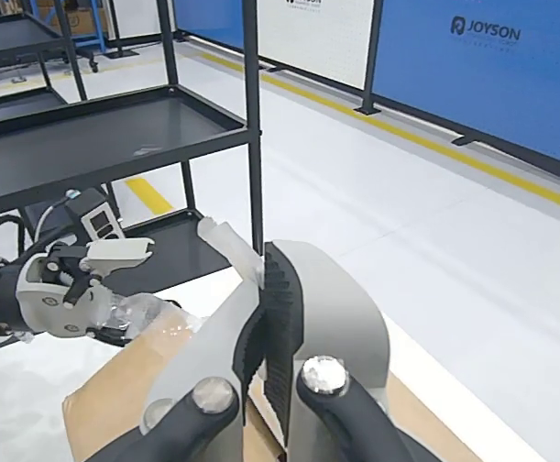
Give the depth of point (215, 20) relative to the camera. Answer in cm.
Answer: 376.1
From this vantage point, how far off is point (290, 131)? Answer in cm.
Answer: 257.6
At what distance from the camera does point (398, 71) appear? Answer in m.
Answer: 2.642
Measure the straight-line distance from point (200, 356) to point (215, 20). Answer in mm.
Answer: 4098
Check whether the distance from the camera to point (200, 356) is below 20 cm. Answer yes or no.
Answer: Yes.
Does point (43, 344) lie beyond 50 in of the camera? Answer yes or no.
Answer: No.
